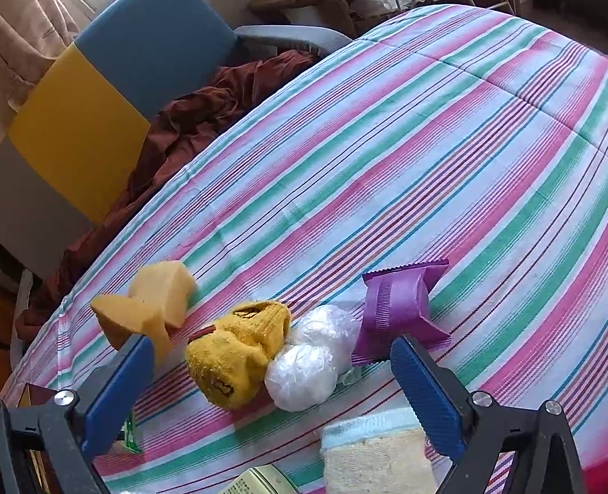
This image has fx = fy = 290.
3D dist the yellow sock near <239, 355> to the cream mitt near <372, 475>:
9.7 cm
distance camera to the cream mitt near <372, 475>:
9.9 cm
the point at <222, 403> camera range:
15.9 cm
